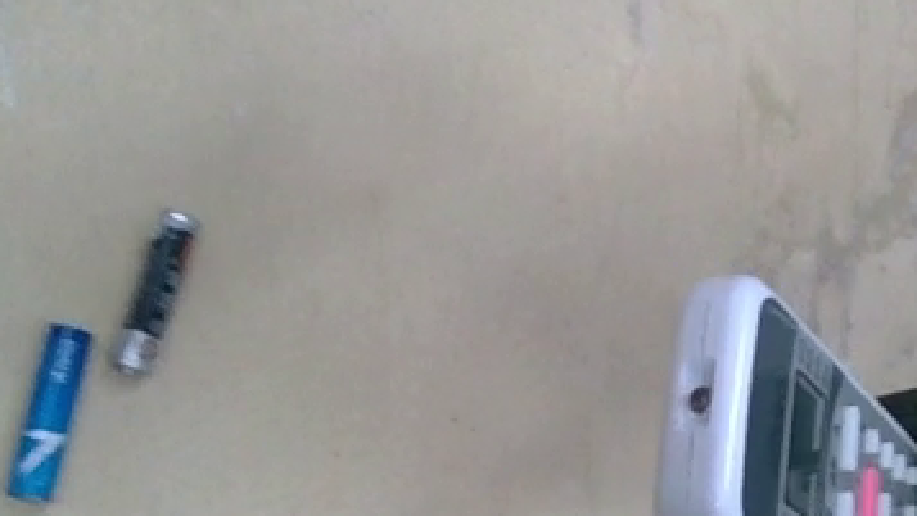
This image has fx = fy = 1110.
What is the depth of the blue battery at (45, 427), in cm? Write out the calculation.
Physical span ≈ 4.2 cm
Edges: (27, 498), (72, 327)
Span in the image = sqrt((72 - 27)^2 + (498 - 327)^2) = 177 px
Distance from the camera = focal length * physical span / span in the image = 1110 * 4.2 / 177 = 26.3 cm
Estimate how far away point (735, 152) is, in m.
0.412
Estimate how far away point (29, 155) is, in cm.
26.5
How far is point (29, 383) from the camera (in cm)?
26.5
